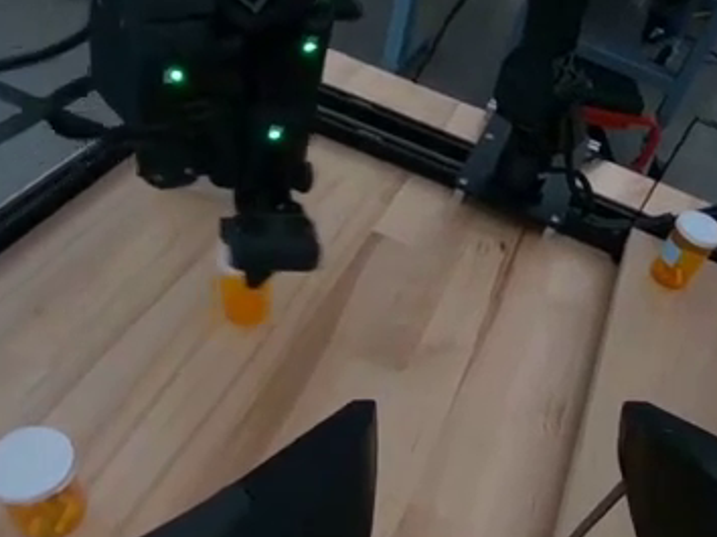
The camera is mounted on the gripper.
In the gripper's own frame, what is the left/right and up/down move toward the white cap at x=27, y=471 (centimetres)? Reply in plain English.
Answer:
To line the gripper up with the white cap at x=27, y=471 in its own frame, it should move 24.5 cm to the left and 14.6 cm down.
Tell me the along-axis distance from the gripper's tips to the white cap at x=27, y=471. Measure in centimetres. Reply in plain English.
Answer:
Only counting the approach direction, the white cap at x=27, y=471 is forward of the fingertip plane by 21.4 cm.
